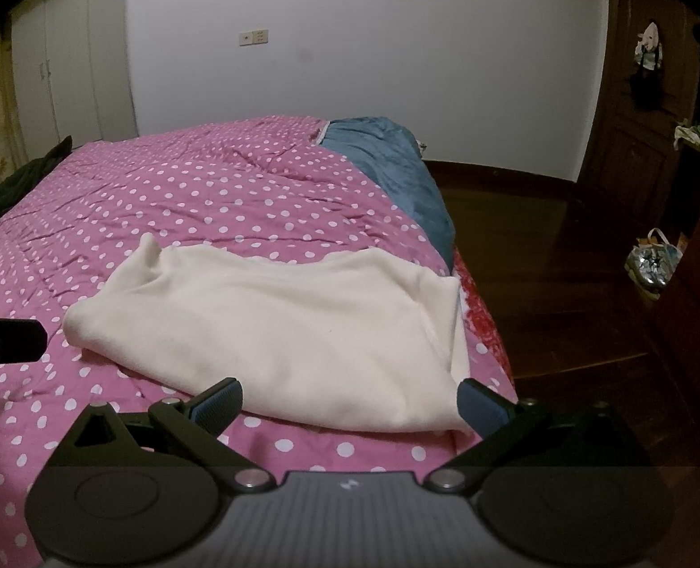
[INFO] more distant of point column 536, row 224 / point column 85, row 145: point column 536, row 224
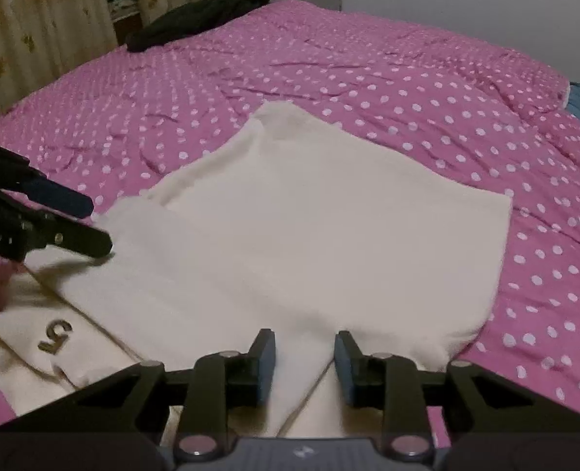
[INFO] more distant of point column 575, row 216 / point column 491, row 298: point column 575, row 216
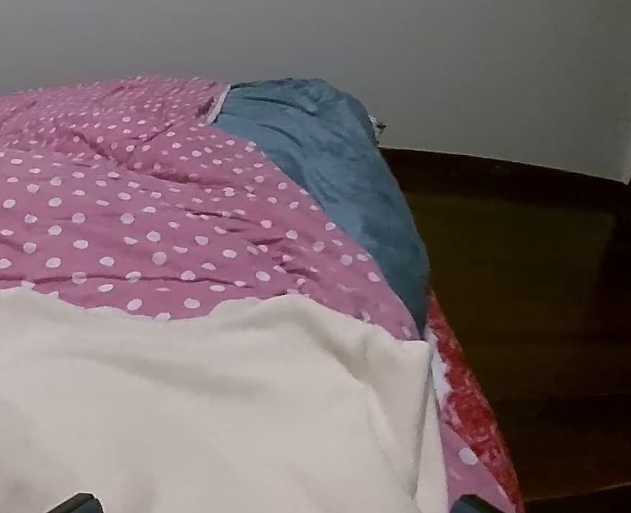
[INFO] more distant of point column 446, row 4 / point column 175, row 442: point column 446, row 4
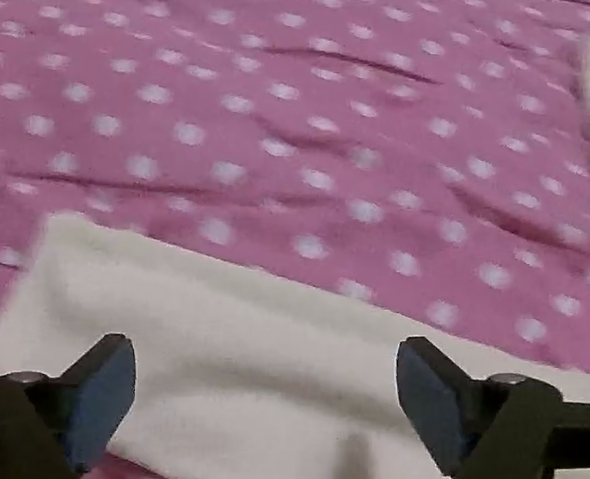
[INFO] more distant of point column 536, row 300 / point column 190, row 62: point column 190, row 62
